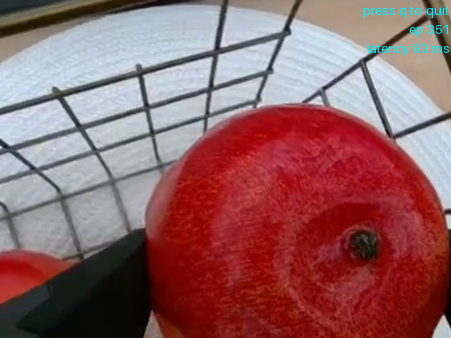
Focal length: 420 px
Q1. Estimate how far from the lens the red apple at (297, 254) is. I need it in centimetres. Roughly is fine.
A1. 8

